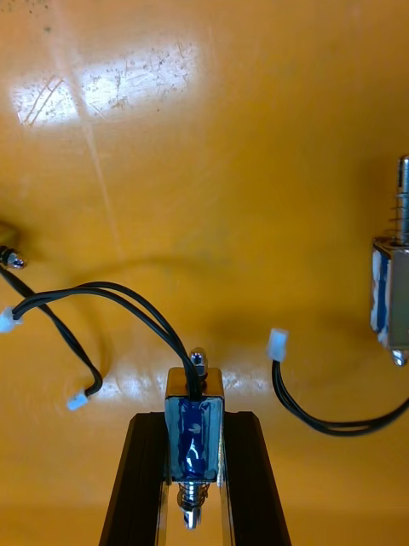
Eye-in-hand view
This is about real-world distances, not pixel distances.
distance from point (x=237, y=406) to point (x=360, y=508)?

Around 7.7 cm

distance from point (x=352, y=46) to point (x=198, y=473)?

Around 12.1 cm

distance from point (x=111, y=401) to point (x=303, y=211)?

Around 10.6 cm

